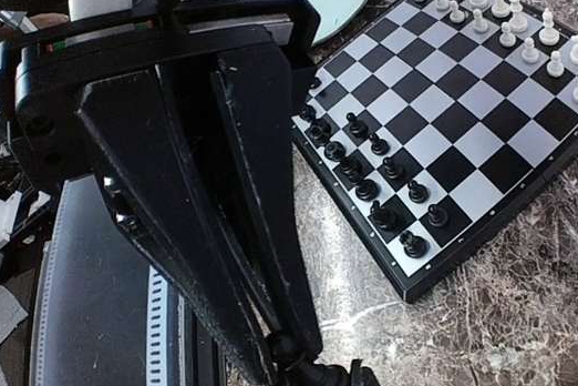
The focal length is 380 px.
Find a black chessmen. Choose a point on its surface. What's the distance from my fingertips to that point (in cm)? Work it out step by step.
Where the fingertips would meet: at (323, 383), depth ≈ 9.4 cm
Black chessmen: at (382, 216), depth ≈ 30.0 cm
Forward = object depth - fingertip depth = 30.0 - 9.4 = 20.6 cm
Right of the fingertips ≈ 4.8 cm
Down from the fingertips ≈ -3.1 cm
Distance = sqrt(forward^2 + right^2 + down^2) = sqrt(20.6^2 + 4.8^2 + (-3.1)^2) = 21.4 cm
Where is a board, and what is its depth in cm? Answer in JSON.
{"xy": [478, 125], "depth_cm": 29.8}
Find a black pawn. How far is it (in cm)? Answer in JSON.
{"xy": [414, 244], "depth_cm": 27.4}
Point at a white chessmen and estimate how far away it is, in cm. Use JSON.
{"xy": [547, 34], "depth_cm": 28.6}
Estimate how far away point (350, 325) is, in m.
0.299
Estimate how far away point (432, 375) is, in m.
0.251
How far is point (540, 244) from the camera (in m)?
0.251
